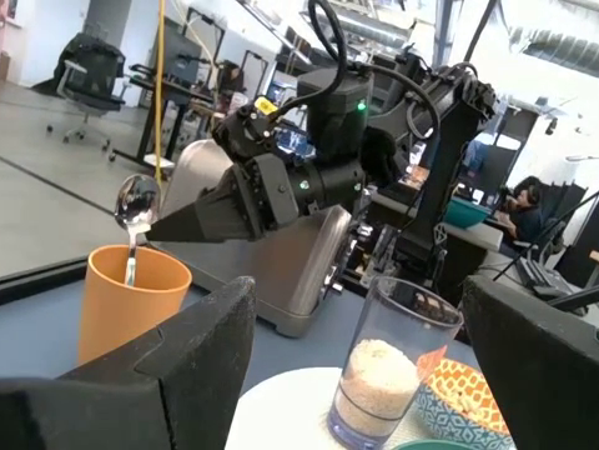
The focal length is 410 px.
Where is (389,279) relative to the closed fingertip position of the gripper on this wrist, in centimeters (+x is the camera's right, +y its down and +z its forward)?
(7.2, 3.3, 28.0)

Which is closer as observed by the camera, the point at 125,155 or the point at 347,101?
the point at 347,101

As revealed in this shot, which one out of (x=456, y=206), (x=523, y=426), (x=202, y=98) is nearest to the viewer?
(x=523, y=426)

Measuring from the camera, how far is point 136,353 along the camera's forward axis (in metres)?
0.067

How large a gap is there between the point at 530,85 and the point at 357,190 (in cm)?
536.7

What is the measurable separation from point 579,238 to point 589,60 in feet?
6.404

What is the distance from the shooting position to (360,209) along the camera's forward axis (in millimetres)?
587

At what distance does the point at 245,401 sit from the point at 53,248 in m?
2.524

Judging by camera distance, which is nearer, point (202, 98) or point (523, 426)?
point (523, 426)

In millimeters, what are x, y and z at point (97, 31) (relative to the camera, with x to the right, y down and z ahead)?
(-2406, -2309, 4965)

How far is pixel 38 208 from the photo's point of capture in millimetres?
2919

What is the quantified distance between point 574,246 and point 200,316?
411.2cm

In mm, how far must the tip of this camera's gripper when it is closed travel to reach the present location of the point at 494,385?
38

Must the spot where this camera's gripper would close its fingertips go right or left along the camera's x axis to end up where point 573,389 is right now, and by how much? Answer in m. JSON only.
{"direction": "right", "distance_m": 0.029}

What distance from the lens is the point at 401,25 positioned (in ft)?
15.771

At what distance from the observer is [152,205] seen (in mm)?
374

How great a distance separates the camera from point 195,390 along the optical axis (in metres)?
0.070

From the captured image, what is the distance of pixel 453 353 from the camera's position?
0.679 m

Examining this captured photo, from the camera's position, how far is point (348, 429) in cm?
36.4

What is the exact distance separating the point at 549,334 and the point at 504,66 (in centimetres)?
546.7

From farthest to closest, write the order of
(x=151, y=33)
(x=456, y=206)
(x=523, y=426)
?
(x=151, y=33) > (x=456, y=206) > (x=523, y=426)

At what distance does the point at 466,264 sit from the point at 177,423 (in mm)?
1127

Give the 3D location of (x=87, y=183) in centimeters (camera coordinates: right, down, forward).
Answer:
(-186.5, -36.9, 367.0)

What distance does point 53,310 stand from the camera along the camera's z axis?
41.6cm

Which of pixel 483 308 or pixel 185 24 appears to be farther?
pixel 185 24

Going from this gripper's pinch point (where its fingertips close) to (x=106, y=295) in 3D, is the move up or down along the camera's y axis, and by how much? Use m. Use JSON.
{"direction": "down", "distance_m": 0.033}

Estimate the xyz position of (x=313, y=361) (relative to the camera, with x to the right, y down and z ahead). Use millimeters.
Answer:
(18, 166, 490)
